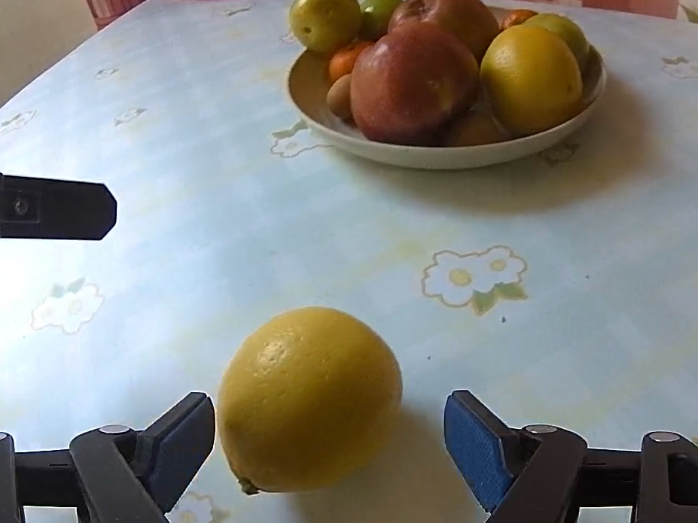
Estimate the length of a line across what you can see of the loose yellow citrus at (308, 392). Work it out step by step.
True span ≈ 4.7 cm
Opposite edges: (304, 307), (314, 489)
Apparent span = √((314 − 304)² + (489 − 307)²) = 182 px
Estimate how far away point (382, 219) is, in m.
0.27
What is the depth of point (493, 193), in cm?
27.0
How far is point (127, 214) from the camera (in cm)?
31.3
